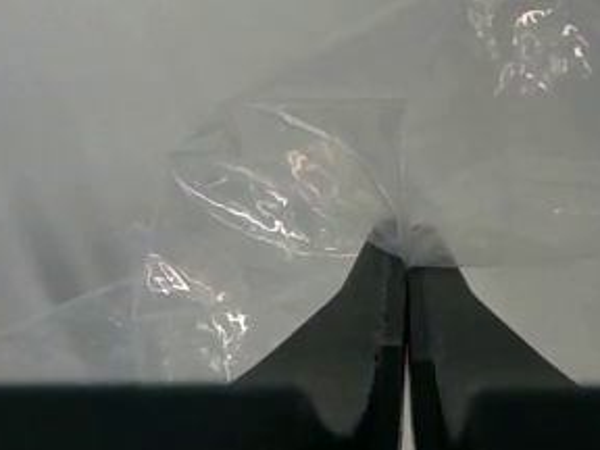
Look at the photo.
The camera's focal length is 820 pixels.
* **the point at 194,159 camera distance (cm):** 25.1
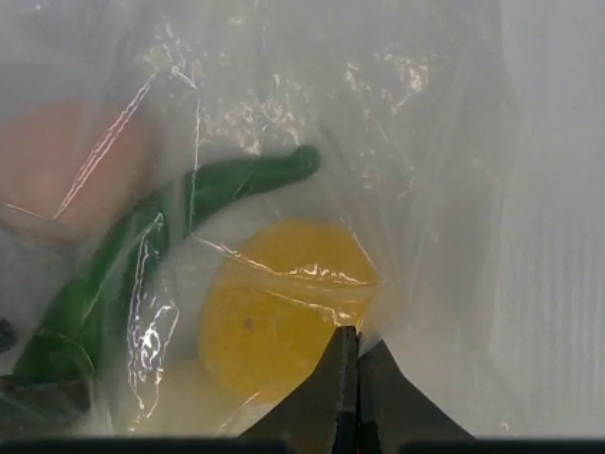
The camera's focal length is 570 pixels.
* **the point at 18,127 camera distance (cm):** 23.7
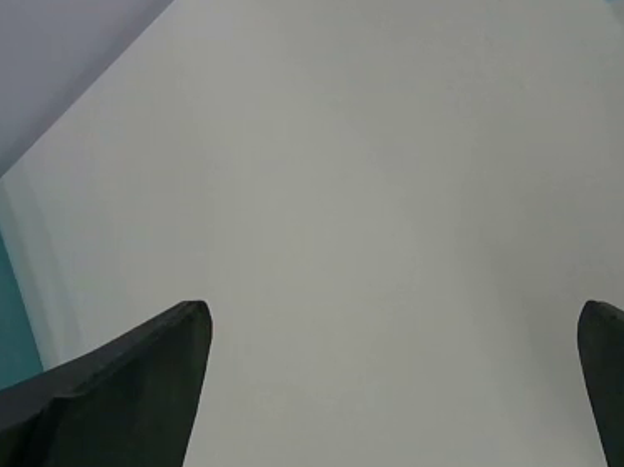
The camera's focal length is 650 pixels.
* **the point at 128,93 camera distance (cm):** 65.8
